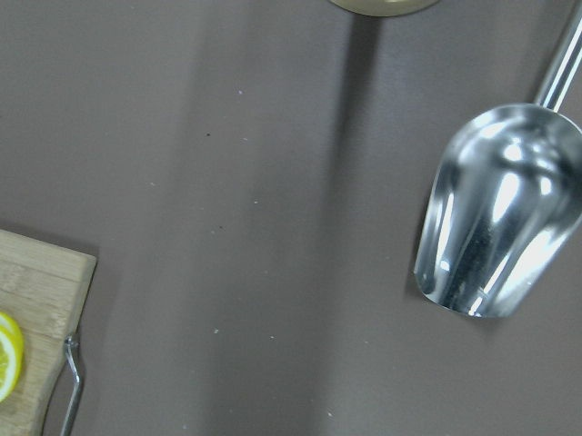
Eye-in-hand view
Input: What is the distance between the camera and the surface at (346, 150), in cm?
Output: It's 32.9 centimeters away.
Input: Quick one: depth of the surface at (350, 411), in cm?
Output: Close to 30.6 centimeters.
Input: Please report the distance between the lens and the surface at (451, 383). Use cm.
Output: The surface at (451, 383) sits about 30.2 centimeters away.
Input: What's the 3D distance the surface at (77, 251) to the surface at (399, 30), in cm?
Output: Just about 31.0 centimeters.
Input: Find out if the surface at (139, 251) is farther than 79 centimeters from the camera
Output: No.
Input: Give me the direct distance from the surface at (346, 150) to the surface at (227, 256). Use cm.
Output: Close to 12.4 centimeters.
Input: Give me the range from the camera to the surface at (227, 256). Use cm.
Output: The surface at (227, 256) sits about 32.7 centimeters away.
